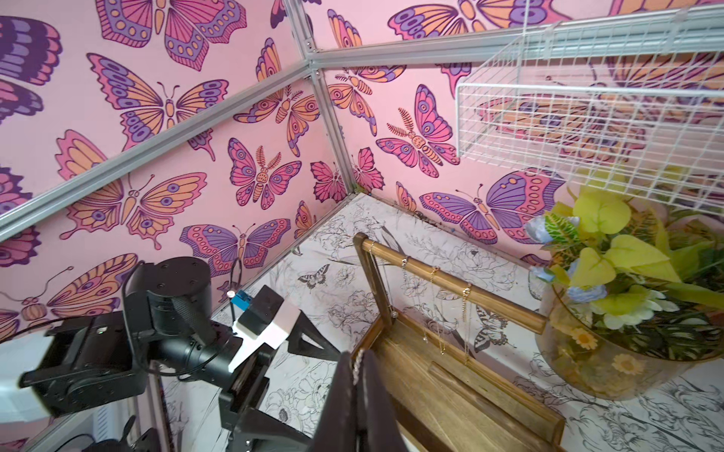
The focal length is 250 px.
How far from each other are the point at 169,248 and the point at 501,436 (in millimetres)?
747

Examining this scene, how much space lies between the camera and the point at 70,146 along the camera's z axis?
461mm

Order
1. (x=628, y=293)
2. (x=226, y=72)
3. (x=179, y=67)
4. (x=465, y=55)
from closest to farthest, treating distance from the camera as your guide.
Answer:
(x=628, y=293)
(x=465, y=55)
(x=179, y=67)
(x=226, y=72)

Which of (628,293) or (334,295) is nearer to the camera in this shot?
(628,293)

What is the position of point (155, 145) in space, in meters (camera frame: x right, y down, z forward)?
(-0.409, -0.146, 0.520)

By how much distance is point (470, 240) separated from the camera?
64.2 centimetres

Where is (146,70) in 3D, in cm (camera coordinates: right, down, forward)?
(-40.7, -27.4, 49.4)

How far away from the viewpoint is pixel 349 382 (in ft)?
0.251

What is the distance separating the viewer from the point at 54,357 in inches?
9.44

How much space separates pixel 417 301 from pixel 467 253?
16.7 centimetres

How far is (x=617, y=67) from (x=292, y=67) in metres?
0.625

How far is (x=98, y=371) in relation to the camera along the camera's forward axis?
24.1 cm

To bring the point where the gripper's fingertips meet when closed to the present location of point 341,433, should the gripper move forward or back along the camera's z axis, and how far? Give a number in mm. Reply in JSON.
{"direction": "back", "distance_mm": 35}

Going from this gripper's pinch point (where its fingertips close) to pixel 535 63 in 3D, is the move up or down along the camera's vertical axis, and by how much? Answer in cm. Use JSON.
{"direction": "up", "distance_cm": 25.6}

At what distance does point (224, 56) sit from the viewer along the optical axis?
56.8cm

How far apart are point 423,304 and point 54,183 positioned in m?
0.737

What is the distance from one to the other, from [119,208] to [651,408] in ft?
3.151

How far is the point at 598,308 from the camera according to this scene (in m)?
0.311

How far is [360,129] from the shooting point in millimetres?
732

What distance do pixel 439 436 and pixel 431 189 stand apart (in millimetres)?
476

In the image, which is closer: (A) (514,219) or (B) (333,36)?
(A) (514,219)

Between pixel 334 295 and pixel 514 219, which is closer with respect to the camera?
pixel 514 219

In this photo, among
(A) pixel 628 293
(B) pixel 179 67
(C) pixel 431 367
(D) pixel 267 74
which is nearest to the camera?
(A) pixel 628 293

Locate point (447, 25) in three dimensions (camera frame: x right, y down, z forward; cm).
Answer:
(15.1, -29.9, 41.6)

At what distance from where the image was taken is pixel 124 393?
252mm

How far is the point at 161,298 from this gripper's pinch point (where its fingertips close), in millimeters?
236

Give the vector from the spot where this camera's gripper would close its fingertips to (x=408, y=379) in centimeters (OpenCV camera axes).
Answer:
(9.5, 21.2, 35.7)
